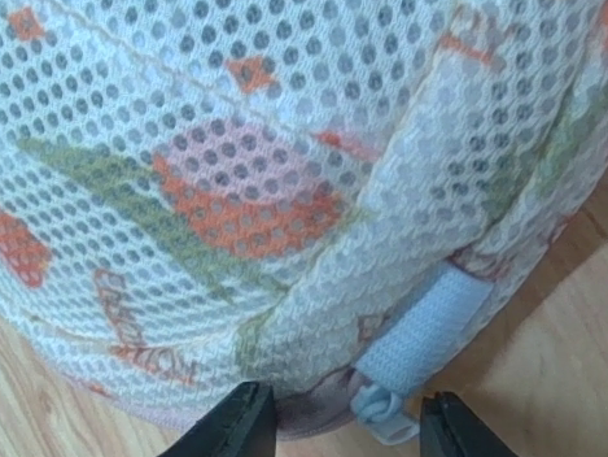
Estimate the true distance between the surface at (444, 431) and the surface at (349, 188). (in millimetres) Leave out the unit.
38
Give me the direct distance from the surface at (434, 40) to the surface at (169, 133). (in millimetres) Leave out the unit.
40
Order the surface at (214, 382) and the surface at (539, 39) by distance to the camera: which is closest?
surface at (539, 39)
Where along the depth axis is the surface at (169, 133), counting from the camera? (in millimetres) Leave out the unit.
122
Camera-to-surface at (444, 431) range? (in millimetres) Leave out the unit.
120
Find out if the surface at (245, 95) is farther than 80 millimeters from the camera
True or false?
true
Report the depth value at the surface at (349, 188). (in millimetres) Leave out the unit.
119
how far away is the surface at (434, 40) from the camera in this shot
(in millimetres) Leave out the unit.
110
